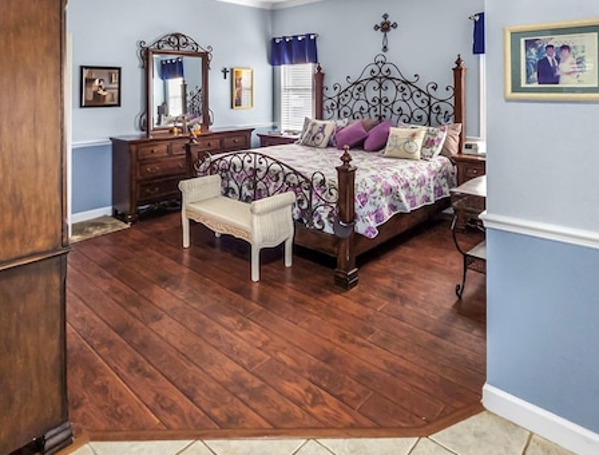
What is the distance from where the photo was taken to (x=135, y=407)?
2.31 m

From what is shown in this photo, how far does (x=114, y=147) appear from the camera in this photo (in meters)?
5.62

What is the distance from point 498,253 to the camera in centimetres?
219

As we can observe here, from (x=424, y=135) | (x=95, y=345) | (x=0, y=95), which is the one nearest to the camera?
(x=0, y=95)

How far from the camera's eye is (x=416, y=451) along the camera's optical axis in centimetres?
207

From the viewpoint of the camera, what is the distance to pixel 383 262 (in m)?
4.26

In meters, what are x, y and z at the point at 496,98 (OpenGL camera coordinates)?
(0.83, 0.55, -2.05)

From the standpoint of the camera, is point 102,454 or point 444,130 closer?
point 102,454

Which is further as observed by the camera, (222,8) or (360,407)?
(222,8)

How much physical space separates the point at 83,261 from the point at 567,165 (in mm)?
3779

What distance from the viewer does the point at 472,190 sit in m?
3.30

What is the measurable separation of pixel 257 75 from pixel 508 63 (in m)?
5.72

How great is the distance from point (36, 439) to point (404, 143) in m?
4.28

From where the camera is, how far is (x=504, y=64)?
199cm

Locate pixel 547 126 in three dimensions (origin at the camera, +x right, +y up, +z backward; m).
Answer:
(0.98, 0.40, -1.95)

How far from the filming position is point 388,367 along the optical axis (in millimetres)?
2683

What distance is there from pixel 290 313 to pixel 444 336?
0.98 m

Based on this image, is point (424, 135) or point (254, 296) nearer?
point (254, 296)

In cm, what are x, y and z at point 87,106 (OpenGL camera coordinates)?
(-243, 138, -533)

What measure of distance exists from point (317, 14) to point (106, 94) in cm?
320

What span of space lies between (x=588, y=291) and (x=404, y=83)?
14.9ft

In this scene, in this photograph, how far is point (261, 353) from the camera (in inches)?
110

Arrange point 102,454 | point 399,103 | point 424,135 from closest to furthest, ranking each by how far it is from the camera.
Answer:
point 102,454, point 424,135, point 399,103
